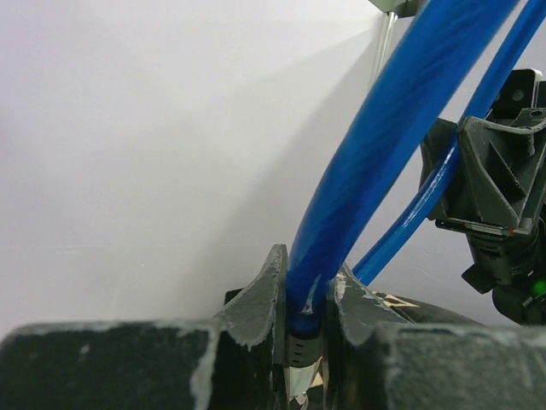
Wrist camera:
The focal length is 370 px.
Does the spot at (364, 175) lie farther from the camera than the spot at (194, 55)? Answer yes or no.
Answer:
no
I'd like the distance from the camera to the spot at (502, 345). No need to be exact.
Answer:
about 31 millimetres
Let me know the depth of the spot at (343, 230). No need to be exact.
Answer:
about 87 millimetres
